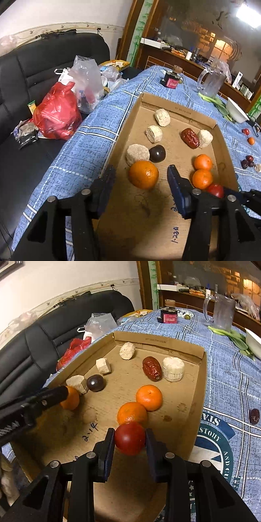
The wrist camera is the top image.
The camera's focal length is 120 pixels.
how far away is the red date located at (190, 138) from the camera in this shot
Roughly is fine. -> Approx. 22 centimetres.
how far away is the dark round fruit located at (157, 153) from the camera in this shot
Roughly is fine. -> Approx. 17 centimetres.
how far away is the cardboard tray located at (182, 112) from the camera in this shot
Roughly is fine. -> Approx. 27 centimetres.
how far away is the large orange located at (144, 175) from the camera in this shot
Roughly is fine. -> Approx. 13 centimetres.
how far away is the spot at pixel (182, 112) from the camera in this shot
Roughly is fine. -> Approx. 27 centimetres.
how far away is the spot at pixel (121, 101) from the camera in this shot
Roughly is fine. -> Approx. 27 centimetres.
